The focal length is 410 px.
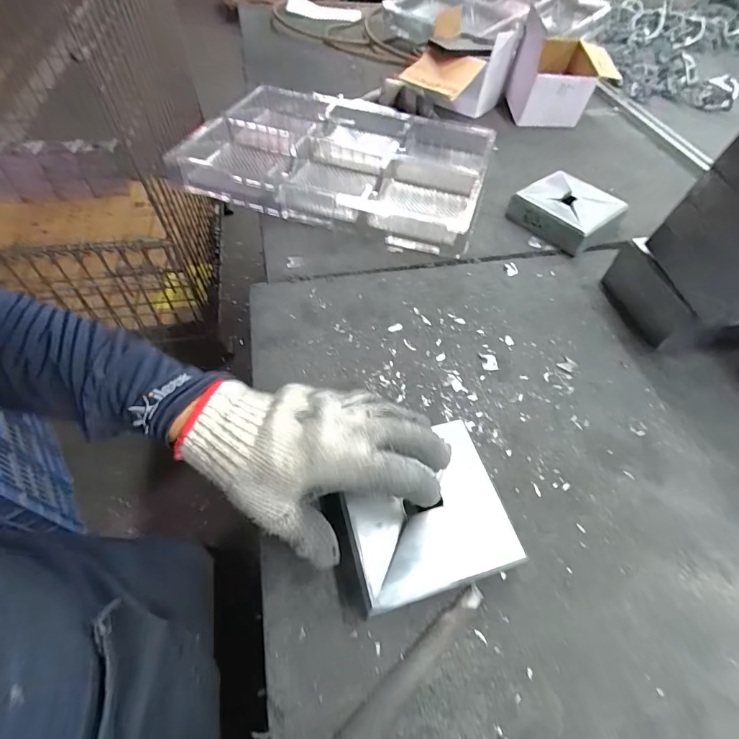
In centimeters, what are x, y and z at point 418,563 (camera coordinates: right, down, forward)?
(3.7, 14.5, 30.1)

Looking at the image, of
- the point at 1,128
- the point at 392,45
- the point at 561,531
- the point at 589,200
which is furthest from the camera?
the point at 1,128

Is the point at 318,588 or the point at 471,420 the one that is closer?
the point at 318,588

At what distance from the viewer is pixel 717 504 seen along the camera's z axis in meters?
0.373

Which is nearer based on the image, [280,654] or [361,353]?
[280,654]

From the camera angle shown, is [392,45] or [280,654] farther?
[392,45]

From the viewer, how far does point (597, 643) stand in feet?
0.995

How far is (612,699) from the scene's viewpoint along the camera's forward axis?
0.283m

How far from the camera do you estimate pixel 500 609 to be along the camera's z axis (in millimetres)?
315

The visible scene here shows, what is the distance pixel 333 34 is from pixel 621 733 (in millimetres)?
1318

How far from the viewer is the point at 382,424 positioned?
0.304 m

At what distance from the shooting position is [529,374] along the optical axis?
0.457 metres

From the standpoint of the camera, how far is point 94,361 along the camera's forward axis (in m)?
0.303

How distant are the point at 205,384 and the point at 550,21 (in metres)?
1.253

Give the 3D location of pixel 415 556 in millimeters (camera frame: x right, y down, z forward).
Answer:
(35, 141, 303)

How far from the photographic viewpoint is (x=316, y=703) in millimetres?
279

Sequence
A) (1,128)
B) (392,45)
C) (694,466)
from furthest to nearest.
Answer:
(1,128)
(392,45)
(694,466)

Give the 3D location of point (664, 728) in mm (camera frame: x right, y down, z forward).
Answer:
(206, 250, 274)

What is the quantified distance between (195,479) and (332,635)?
3.174 feet

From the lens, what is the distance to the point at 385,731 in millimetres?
270

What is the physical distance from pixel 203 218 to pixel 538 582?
145.7 centimetres

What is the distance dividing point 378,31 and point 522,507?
3.989 feet

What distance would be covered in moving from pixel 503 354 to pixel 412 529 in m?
0.249
